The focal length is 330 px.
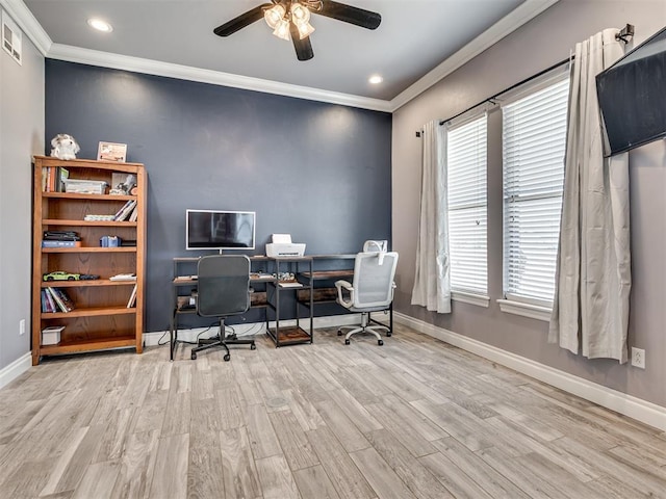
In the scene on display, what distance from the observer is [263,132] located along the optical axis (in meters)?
4.03

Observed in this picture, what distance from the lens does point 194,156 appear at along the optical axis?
374 centimetres

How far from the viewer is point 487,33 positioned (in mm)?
2949

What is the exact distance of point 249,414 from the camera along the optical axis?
211 cm

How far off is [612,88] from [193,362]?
12.3ft

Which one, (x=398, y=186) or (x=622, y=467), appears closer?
(x=622, y=467)

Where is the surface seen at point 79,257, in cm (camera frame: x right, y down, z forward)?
(-256, 8, 333)

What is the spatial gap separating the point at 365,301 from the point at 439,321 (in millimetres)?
880

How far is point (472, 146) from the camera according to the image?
3312mm

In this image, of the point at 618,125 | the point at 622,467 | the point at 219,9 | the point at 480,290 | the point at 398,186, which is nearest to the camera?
the point at 622,467

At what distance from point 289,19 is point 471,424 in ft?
9.32

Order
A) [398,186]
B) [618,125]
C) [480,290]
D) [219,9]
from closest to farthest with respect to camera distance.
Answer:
[618,125] → [219,9] → [480,290] → [398,186]

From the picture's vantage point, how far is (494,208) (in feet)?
9.95

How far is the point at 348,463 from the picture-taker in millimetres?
1626

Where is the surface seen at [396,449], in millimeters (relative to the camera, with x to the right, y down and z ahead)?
(335, 1050, 1729)

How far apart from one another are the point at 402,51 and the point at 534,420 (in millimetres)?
3326

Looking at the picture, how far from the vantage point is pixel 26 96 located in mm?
2902

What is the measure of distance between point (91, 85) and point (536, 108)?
4213 mm

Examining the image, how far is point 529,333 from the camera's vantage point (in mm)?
2695

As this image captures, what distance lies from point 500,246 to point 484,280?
1.25 feet

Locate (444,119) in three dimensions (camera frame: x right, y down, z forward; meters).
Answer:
(1.22, -1.42, 3.59)

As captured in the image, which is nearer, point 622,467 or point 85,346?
point 622,467

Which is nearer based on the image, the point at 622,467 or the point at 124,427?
the point at 622,467
